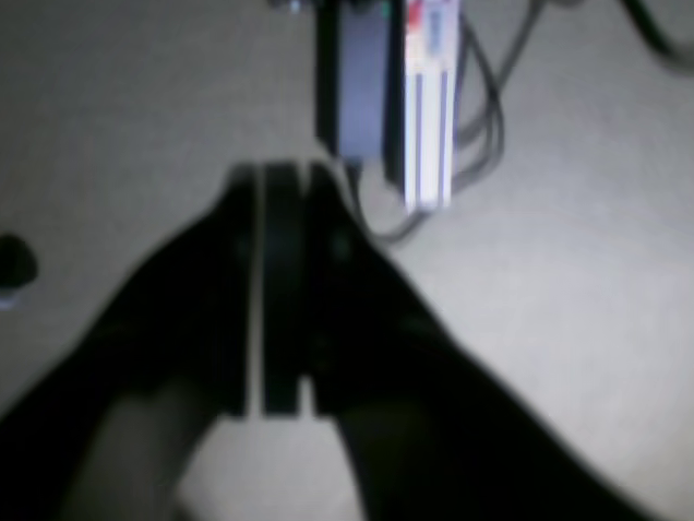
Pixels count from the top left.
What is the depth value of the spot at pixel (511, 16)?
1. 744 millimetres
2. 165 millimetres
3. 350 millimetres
1

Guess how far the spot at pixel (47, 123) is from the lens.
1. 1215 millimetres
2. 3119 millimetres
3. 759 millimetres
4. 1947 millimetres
3

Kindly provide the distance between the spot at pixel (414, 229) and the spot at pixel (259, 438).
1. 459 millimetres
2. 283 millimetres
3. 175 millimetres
1

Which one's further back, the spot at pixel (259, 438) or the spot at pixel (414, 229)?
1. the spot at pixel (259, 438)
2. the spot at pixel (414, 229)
1

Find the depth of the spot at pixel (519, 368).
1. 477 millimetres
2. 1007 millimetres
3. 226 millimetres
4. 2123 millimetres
2

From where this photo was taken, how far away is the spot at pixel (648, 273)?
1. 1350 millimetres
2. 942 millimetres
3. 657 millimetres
2

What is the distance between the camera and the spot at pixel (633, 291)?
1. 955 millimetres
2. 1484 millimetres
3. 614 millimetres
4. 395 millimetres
1

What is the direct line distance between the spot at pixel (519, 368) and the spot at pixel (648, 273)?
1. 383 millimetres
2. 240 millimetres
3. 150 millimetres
2

